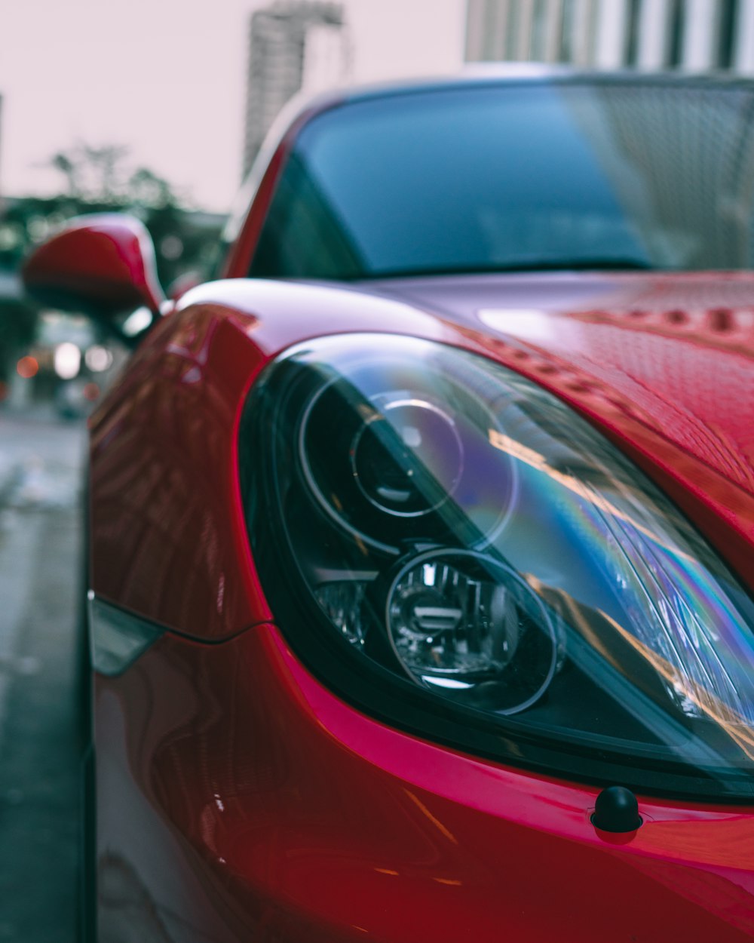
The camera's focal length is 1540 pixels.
Input: Calculate the distance from the side mirror housing located at [95, 268] to the windshield wiper located at [522, 268]. A rough figure will do.
Output: Straight line: 67 centimeters.
Input: Of the side mirror housing and the surface at [562, 374], which has the smaller depth?
Output: The surface at [562, 374] is nearer.
Input: depth from camera for the windshield wiper
A rough figure will do.
Output: I'd estimate 240 centimeters.
Input: Based on this photo, what's the distance between the surface at [175, 656] and the surface at [742, 159]? A rough figure will do.
Output: About 148 centimeters, straight-line.
Input: Depth of the surface at [357, 115] from the viewer? A rough figure will do.
Output: 260 centimeters.
